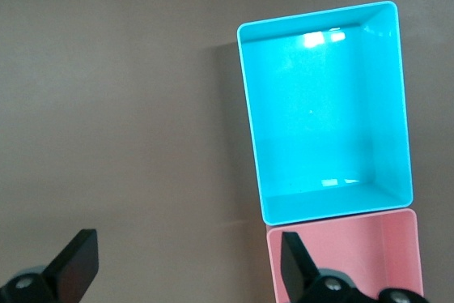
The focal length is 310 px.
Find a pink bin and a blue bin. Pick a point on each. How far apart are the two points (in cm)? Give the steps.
Pink bin: pixel (374, 248), depth ~ 59.8 cm
Blue bin: pixel (323, 78), depth ~ 57.1 cm
Gap in the image plane ~ 34.0 cm
Depth gap = 59.8 - 57.1 = 2.7 cm
Total distance = sqrt(gap in the image plane**2 + depth gap**2) = sqrt(34.0**2 + 2.7**2) = 34.1 cm
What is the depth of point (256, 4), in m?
0.561
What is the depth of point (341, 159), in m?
0.585
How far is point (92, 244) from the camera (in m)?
0.144
